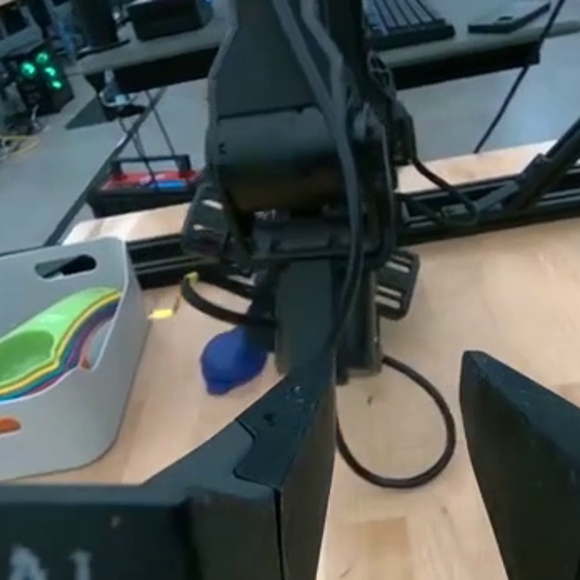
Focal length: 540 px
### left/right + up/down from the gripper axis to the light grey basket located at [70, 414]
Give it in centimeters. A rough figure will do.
19 centimeters to the left, 14 centimeters down

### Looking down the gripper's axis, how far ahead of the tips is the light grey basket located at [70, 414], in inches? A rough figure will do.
Around 8 inches

